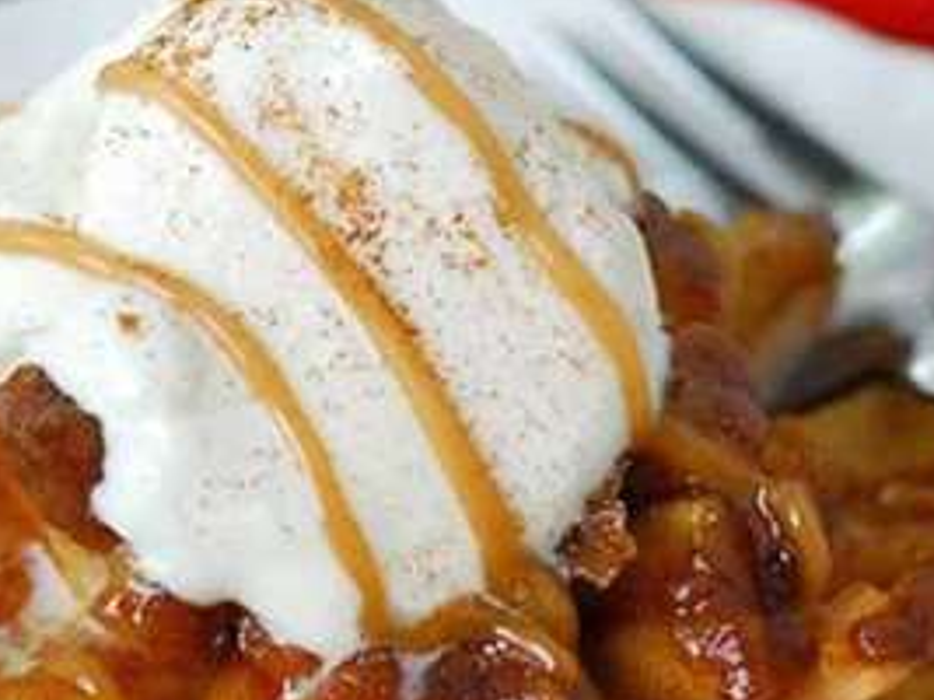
need distance the caramel drizzle at pixel column 358, row 306 to the scoop of vanilla ice cream at pixel column 302, row 292
Use inches. Format: JSON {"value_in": 0.2}
Please report the distance between the lens and the caramel drizzle at pixel column 358, row 306. Use inches. Format: JSON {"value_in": 18.2}
